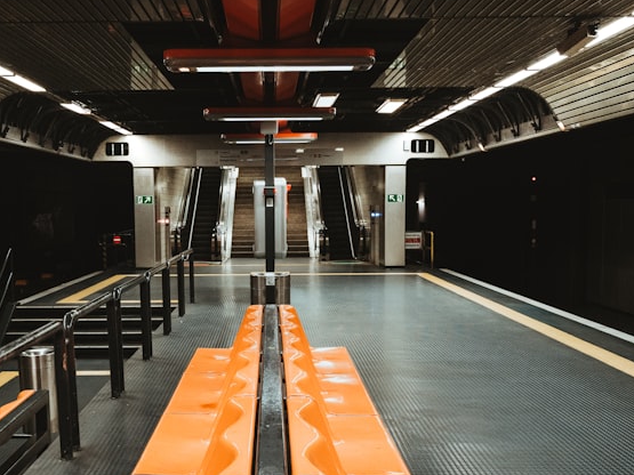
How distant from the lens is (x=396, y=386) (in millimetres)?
4680

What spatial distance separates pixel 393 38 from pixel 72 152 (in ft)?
29.3

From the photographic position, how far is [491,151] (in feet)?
46.0

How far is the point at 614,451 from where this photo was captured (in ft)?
11.4

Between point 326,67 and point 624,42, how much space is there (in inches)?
160

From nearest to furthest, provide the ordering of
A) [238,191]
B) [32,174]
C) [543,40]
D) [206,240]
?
[543,40] < [32,174] < [206,240] < [238,191]

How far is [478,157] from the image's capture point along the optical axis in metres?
16.2

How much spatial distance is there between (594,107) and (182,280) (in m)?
5.60

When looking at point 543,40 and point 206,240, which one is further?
point 206,240

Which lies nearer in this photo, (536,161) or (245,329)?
(245,329)

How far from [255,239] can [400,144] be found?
6.32m

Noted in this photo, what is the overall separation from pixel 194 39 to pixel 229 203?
1224 cm

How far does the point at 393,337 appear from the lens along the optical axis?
21.1 ft

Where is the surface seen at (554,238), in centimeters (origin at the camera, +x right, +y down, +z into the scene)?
(449, 4, 1374)

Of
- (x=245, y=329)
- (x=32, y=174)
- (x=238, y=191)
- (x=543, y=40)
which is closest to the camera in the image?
(x=245, y=329)

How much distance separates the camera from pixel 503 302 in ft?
28.8

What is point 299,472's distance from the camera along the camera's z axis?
187 cm

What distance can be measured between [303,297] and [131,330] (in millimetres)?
2340

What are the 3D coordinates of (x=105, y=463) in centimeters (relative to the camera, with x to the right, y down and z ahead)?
(-99, 105, 315)

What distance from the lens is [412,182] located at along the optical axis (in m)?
20.0

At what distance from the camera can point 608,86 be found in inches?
337

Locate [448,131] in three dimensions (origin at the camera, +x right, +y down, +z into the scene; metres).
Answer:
(2.74, -2.19, 15.26)
